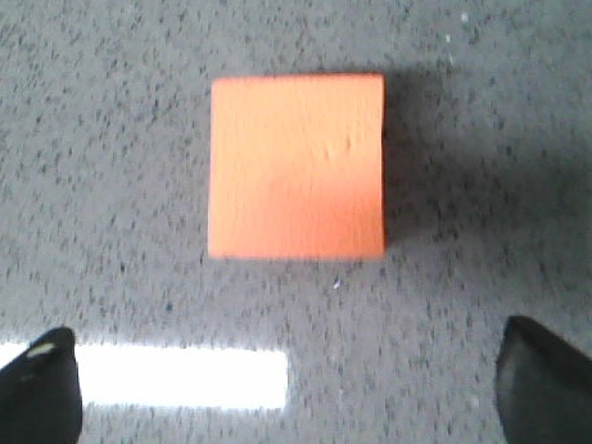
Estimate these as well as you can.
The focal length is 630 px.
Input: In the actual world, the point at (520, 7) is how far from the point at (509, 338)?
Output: roughly 202mm
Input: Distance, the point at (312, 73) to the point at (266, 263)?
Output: I get 86mm.
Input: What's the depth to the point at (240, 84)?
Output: Approximately 217mm.
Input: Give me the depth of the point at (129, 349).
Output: Somewhere near 280mm.
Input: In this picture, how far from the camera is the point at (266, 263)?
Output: That's 276mm.
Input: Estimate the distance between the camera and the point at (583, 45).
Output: About 266mm.
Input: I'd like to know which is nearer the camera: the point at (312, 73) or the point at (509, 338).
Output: The point at (509, 338), it seems.
